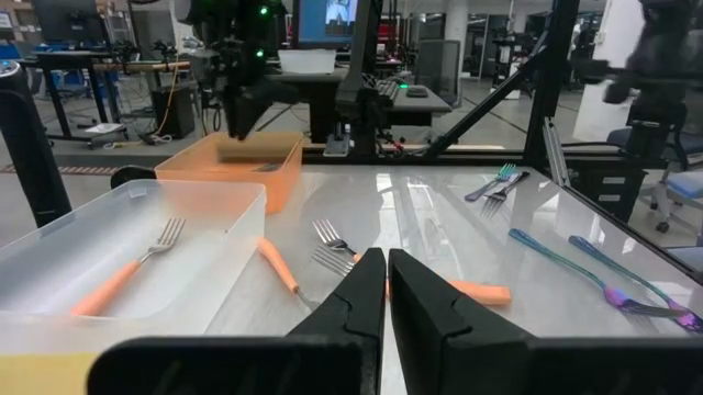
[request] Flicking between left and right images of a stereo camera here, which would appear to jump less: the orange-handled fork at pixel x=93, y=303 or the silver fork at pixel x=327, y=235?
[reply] the silver fork
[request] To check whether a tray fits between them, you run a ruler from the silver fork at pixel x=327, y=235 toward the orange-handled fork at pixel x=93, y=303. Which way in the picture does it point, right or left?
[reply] left
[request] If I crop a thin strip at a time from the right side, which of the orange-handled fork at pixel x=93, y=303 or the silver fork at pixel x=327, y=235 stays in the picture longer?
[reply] the orange-handled fork
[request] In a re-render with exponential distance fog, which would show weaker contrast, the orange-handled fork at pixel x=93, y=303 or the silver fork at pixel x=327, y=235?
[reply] the silver fork
